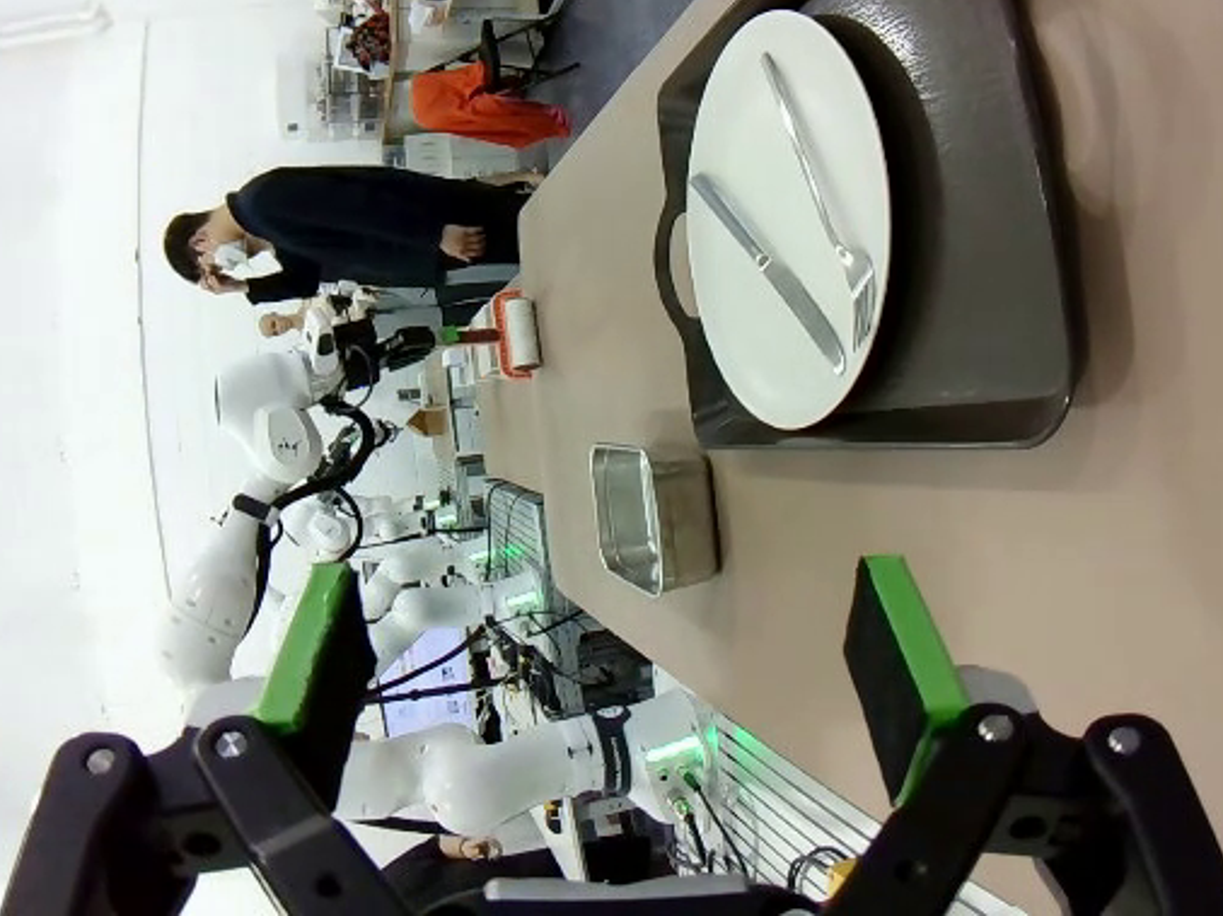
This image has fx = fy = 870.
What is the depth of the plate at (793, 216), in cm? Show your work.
Actual size ~ 25.6 cm
Edges: (789, 10), (789, 428)
Size in the image = 428 - 10 = 418 px
Depth = focal length * actual size / size in the image = 870 * 25.6 / 418 = 53.3 cm
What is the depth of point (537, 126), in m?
4.157
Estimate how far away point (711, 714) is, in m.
1.108
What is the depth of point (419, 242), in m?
2.346
